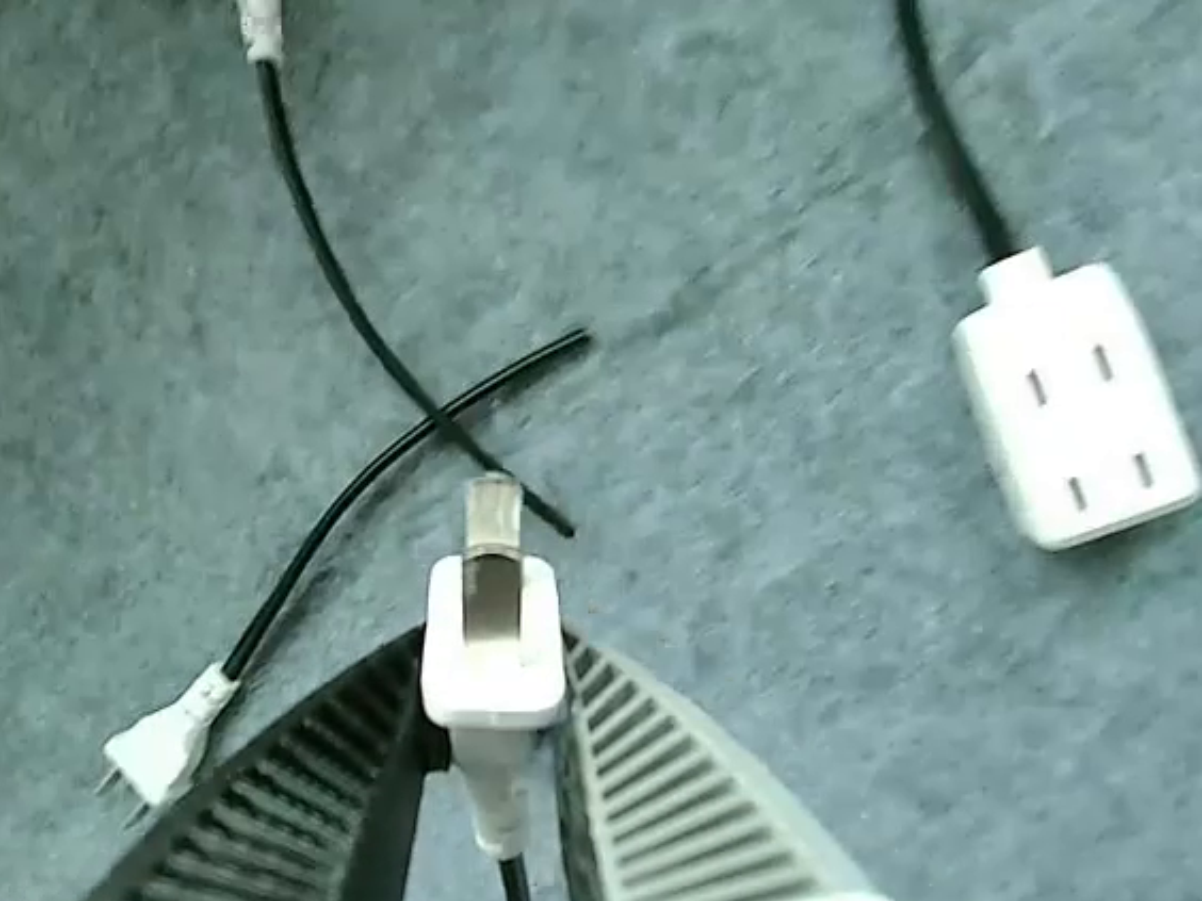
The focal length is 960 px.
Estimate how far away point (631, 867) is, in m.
0.088
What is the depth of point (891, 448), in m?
0.211
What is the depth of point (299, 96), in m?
0.228
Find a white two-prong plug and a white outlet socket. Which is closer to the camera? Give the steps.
White two-prong plug: at (493, 635), depth ≈ 11.9 cm
White outlet socket: at (1079, 427), depth ≈ 18.3 cm
Depths: 11.9 < 18.3
Answer: white two-prong plug
